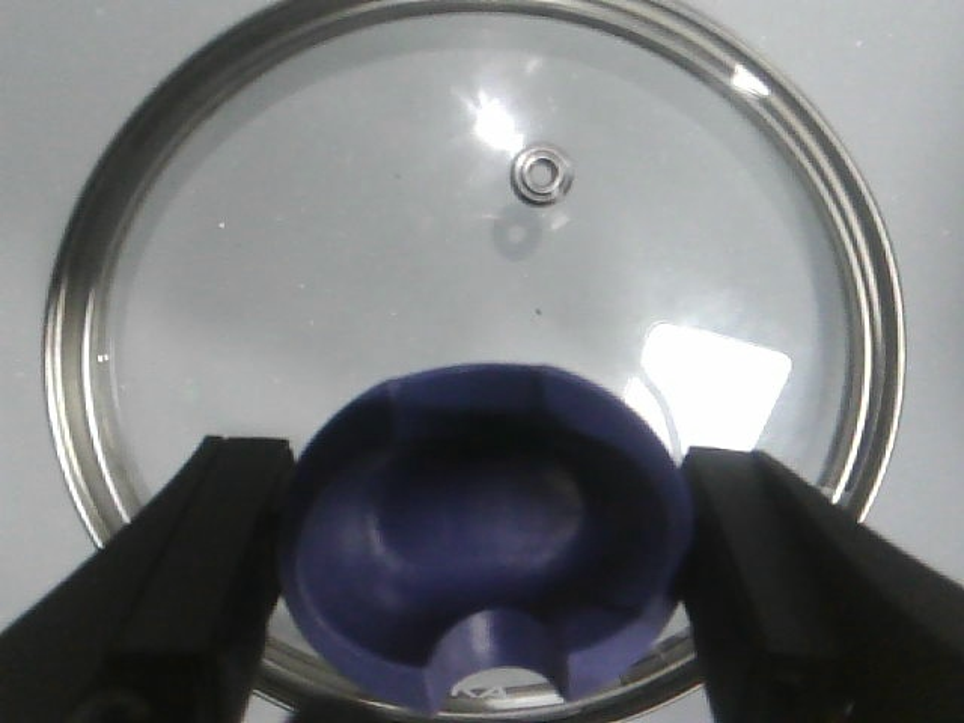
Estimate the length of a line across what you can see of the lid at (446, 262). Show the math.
Real size ≈ 16.9 cm
Endpoints: (55, 276), (887, 248)
Apparent size = √((887 - 55)² + (276 - 248)²) = 832 px
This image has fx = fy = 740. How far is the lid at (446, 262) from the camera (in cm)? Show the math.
Distance = focal length × real size / apparent size = 740 × 16.9 / 832 = 15.0 cm
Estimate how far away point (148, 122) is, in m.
0.138
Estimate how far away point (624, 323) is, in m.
0.160
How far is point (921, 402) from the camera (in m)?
0.169
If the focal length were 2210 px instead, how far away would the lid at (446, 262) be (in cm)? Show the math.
Distance = focal length × real size / apparent size = 2210 × 16.9 / 832 = 44.9 cm
